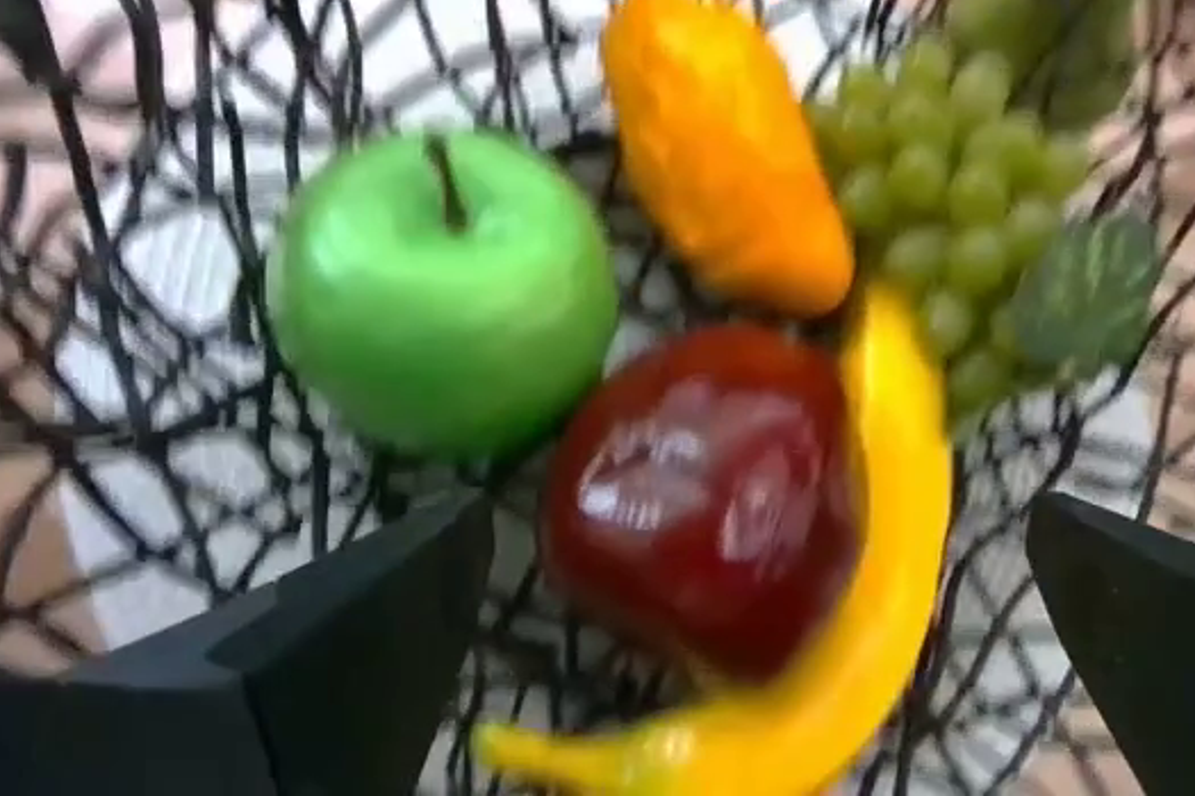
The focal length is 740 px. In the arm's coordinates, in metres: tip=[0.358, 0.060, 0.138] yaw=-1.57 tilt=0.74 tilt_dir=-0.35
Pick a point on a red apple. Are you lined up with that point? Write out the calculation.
Red apple: pixel (699, 535)
Where the gripper would land, going straight down: (678, 559)
Error right in the picture ≈ 0.004 m
Error up in the picture ≈ 0.005 m
Picture right, in the arm's axes = (cos(yaw), sin(yaw)) = (cos(-1.57), sin(-1.57)) = (0.001, -1.000)
Picture up, in the arm's axes = (-sin(yaw), cos(yaw)) = (1.000, 0.001)
Move = error right × picture right + error up × picture up = 0.004 × (0.001, -1.000) + 0.005 × (1.000, 0.001) = (0.005, -0.004) m
Goal = tip + move = (0.358, 0.060) + (0.005, -0.004) = (0.363, 0.056) m
Distance to move = √(0.005² + (-0.004)²) = 0.006 m
Lined up (within 0.02 m)? 0.006 < 0.02, so yes
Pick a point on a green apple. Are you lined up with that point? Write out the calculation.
Green apple: pixel (442, 280)
Where the gripper would land, going straight down: (678, 559)
Error right in the picture ≈ -0.052 m
Error up in the picture ≈ 0.052 m
Picture right, in the arm's axes = (cos(yaw), sin(yaw)) = (cos(-1.57), sin(-1.57)) = (0.001, -1.000)
Picture up, in the arm's axes = (-sin(yaw), cos(yaw)) = (1.000, 0.001)
Move = error right × picture right + error up × picture up = -0.052 × (0.001, -1.000) + 0.052 × (1.000, 0.001) = (0.052, 0.052) m
Goal = tip + move = (0.358, 0.060) + (0.052, 0.052) = (0.410, 0.112) m
Distance to move = √(0.052² + 0.052²) = 0.074 m
Lined up (within 0.02 m)? 0.074 ≥ 0.02, so no
